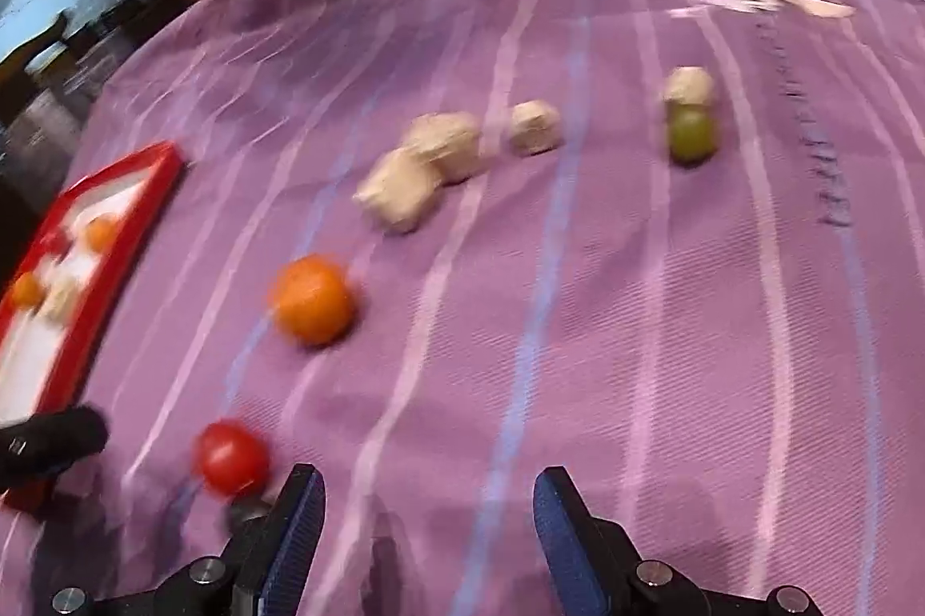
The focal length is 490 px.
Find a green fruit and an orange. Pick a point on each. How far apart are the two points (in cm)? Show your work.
Green fruit: at (694, 141), depth: about 17.5 cm
Orange: at (311, 299), depth: about 18.6 cm
Difference across the image: about 17.4 cm
Depth difference = 18.6 - 17.5 = 1.1 cm
Total distance = sqrt(difference across the image^2 + depth difference^2) = sqrt(17.4^2 + 1.1^2) = 17.4 cm
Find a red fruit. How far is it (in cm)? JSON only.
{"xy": [231, 458], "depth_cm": 16.8}
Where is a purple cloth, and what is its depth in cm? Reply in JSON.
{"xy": [760, 354], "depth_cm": 13.9}
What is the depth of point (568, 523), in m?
0.091
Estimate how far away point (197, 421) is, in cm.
20.9
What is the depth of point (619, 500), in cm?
13.6
